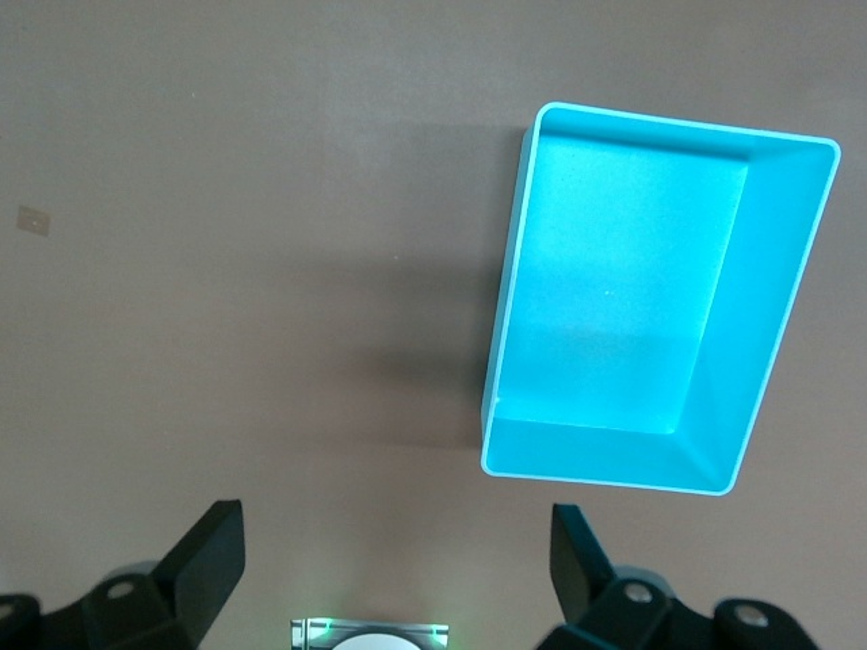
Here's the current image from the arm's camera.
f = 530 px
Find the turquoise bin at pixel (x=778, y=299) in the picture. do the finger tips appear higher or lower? Lower
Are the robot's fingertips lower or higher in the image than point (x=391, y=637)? Higher
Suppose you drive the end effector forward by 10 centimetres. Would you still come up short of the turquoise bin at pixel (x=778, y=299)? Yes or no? Yes
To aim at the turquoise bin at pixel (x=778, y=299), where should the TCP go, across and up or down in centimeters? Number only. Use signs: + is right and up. (+30.5, +5.0)
